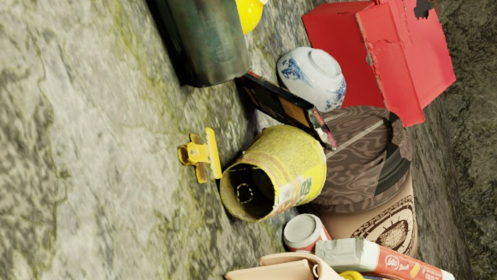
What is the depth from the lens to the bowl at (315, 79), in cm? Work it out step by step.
Opposite edges: (278, 79), (345, 79)
Physical size parallel to the image plane ≈ 9.6 cm
Size in the image = 345 − 278 = 67 px
Focal length ≈ 780 px
Depth = focal length × physical size / size in the image = 780 × 9.6 / 67 = 111.8 cm
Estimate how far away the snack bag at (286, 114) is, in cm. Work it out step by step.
Opposite edges: (234, 79), (335, 139)
Physical size parallel to the image plane ≈ 13.8 cm
Size in the image = √((335 − 234)² + (139 − 79)²) = 117 px
Depth = focal length × physical size / size in the image = 780 × 13.8 / 117 = 92.0 cm
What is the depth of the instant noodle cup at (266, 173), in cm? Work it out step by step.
Opposite edges: (310, 135), (233, 216)
Physical size parallel to the image plane ≈ 12.4 cm
Size in the image = √((310 − 233)² + (216 − 135)²) = 112 px
Depth = focal length × physical size / size in the image = 780 × 12.4 / 112 = 86.4 cm
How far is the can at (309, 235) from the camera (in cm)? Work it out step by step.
Opposite edges: (281, 238), (331, 238)
Physical size parallel to the image plane ≈ 6.5 cm
Size in the image = 331 − 281 = 50 px
Depth = focal length × physical size / size in the image = 780 × 6.5 / 50 = 101.4 cm
